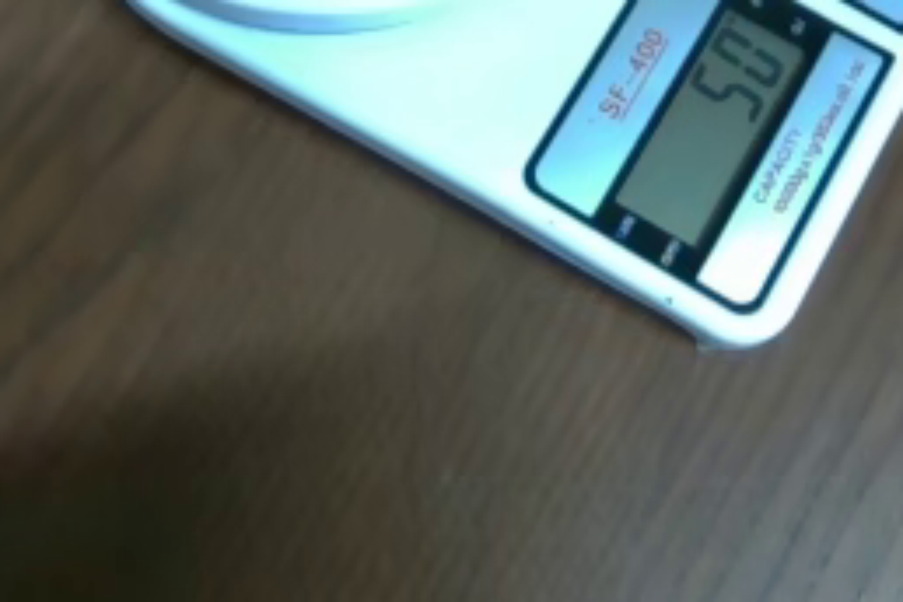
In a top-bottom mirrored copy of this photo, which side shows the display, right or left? right
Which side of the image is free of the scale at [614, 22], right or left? left
